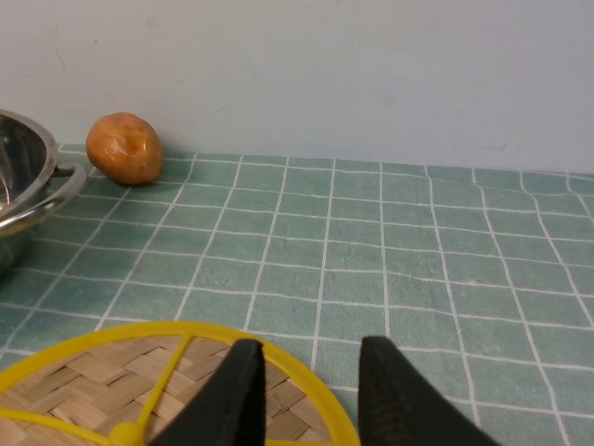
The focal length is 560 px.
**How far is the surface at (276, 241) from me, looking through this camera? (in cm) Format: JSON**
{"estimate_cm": 43.3}

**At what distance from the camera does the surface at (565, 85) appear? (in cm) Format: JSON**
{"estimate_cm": 48.2}

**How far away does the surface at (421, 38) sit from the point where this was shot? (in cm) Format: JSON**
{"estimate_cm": 47.2}

